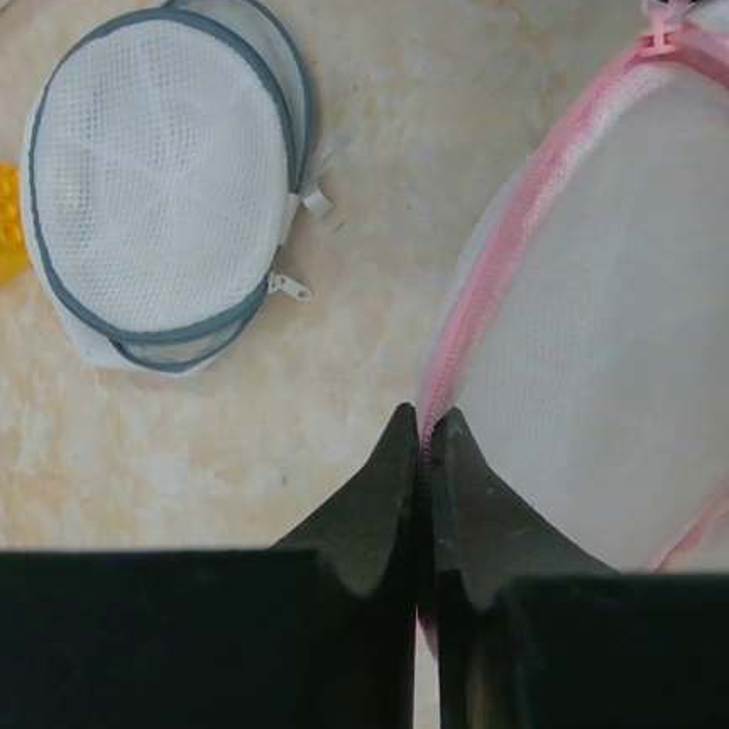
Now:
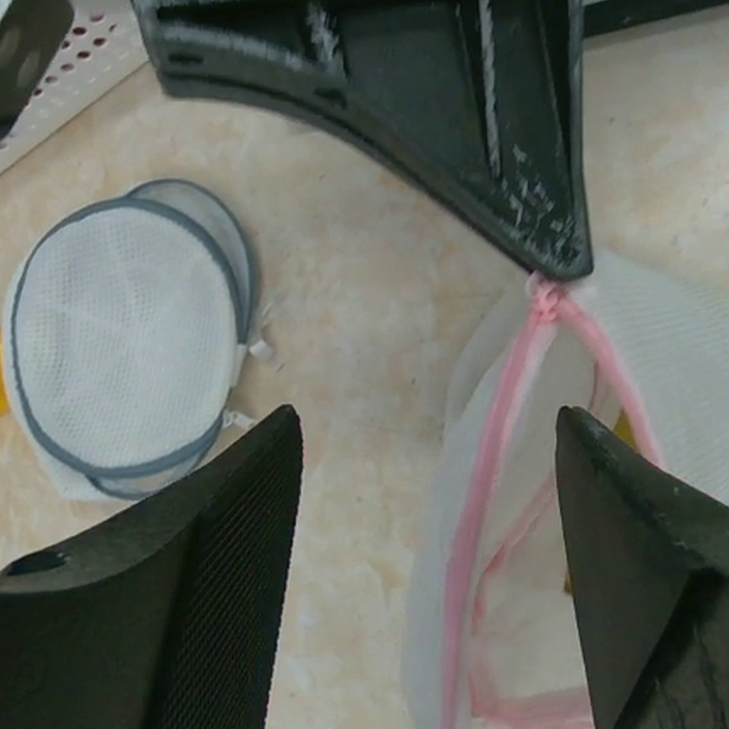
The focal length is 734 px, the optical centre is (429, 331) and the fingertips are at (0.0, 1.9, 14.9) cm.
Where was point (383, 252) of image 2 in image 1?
[472, 86]
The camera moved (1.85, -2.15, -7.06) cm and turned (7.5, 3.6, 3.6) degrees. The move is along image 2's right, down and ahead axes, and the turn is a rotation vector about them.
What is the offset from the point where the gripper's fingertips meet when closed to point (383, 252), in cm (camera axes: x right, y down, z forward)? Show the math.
Match in image 1: (472, 86)
Lens distortion: small
Without the rotation = (472, 86) rotated by (-7.5, -3.6, -3.6) degrees = (413, 188)
Parallax in y = 188 − 252 = -64 px
Pixels from centre = 188 − 331 = -143 px
Depth = (focal length × move down − pixels from centre × move ahead) / parallax = (734 × (-2.15) − (-143) × (-7.06)) / (-64) = (-1578.1 − 1009.58) / (-64) = -2587.68 / (-64) = 40.4 cm
Right of the camera = (x − centre x) × depth / focal length = (383 − 429) × 40.4 / 734 = -2.5 cm
Down from the camera = (y − centre y) × depth / focal length = (252 − 331) × 40.4 / 734 = -4.3 cm
From the fingertips = (right, down, depth) − fingertips = (-2.5, -4.3, 40.4) − (0.0, 1.9, 14.9) = (-2.5, -6.2, 25.5) cm
Between the fingers? no
